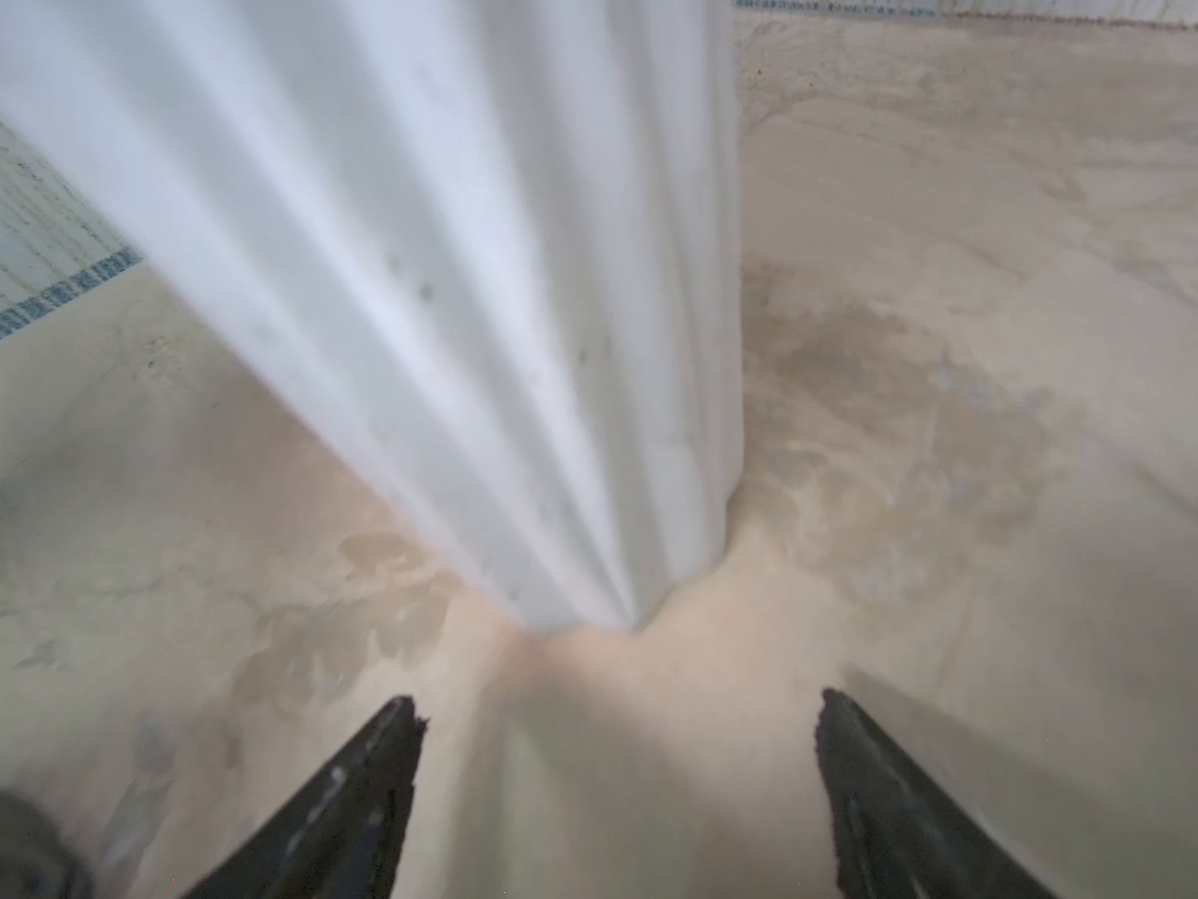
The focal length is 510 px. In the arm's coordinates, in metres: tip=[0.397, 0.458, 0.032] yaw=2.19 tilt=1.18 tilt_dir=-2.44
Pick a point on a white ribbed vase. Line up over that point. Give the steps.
White ribbed vase: at (452, 271)
Spot straight below the gripper: (626, 749)
Error right in the picture ≈ 0.000 m
Error up in the picture ≈ 0.019 m
Picture right, in the arm's axes = (cos(yaw), sin(yaw)) = (cos(2.19), sin(2.19)) = (-0.580, 0.814)
Picture up, in the arm's axes = (-sin(yaw), cos(yaw)) = (-0.814, -0.580)
Move = error right × picture right + error up × picture up = 0.000 × (-0.580, 0.814) + 0.019 × (-0.814, -0.580) = (-0.015, -0.011) m
New position = tip + move = (0.397, 0.458) + (-0.015, -0.011) = (0.382, 0.447) m
Length of the move = √((-0.015)² + (-0.011)²) = 0.019 m
Lined up before the move (within 0.02 m)? 0.019 < 0.02, so yes
